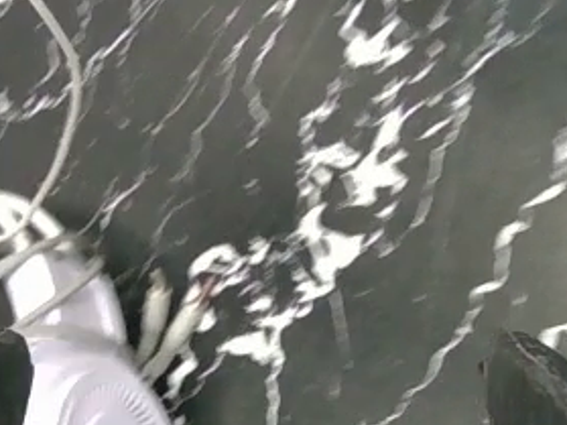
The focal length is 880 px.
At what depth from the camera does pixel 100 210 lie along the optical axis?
0.398 metres

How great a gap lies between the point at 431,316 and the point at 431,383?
25 millimetres

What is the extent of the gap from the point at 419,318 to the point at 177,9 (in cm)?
17.9

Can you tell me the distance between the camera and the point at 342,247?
0.348 meters

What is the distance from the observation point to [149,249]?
0.384 metres

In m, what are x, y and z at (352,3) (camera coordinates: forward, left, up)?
(0.367, -0.029, 0.086)

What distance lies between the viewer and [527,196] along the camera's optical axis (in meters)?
0.323

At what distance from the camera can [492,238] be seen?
325 mm

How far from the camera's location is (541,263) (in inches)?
12.47

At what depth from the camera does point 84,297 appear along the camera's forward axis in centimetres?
34.1

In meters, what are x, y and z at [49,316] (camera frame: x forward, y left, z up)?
(0.323, 0.085, -0.038)

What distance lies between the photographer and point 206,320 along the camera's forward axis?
36.6 cm

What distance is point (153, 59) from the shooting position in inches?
15.82

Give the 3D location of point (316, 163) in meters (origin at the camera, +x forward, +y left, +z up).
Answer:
(0.360, -0.013, 0.020)
